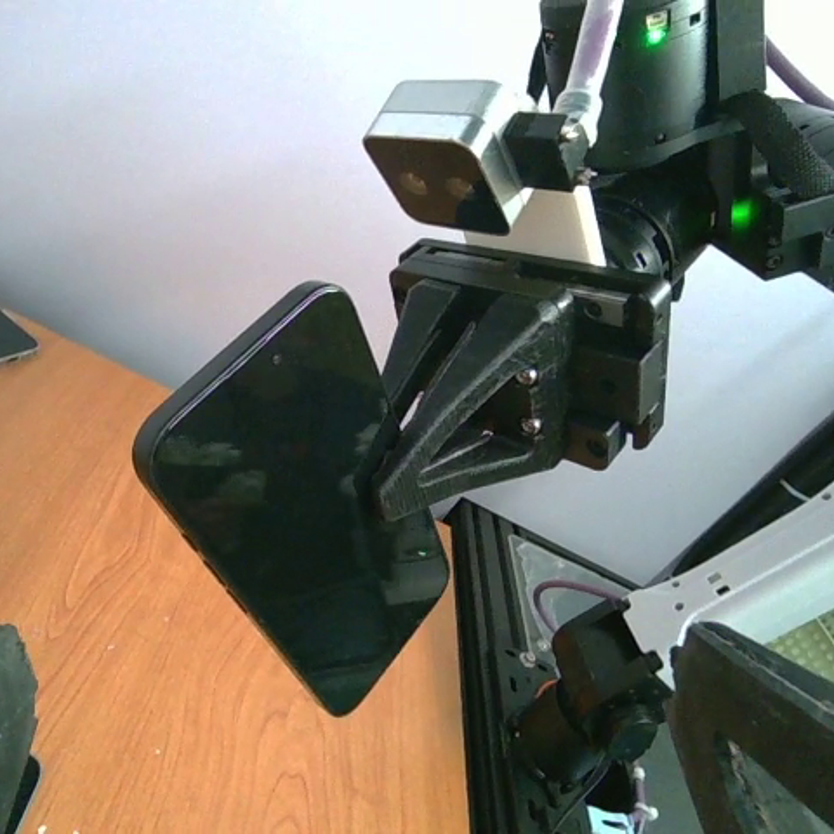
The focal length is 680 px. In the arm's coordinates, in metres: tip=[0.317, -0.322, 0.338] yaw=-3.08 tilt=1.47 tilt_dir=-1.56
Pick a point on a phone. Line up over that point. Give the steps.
Phone: at (292, 489)
Going straight down, the gripper lands: below the picture
Offset right in the picture ≈ 0.000 m
Offset up in the picture ≈ 0.084 m
Picture right, in the arm's axes = (cos(yaw), sin(yaw)) = (cos(-3.08), sin(-3.08)) = (-0.998, -0.062)
Picture up, in the arm's axes = (-sin(yaw), cos(yaw)) = (0.062, -0.998)
Move = offset right × picture right + offset up × picture up = 0.000 × (-0.998, -0.062) + 0.084 × (0.062, -0.998) = (0.005, -0.084) m
New position = tip + move = (0.317, -0.322) + (0.005, -0.084) = (0.322, -0.406) m
Distance to move = √(0.005² + (-0.084)²) = 0.084 m
Lined up before the move (within 0.02 m)? 0.084 ≥ 0.02, so no
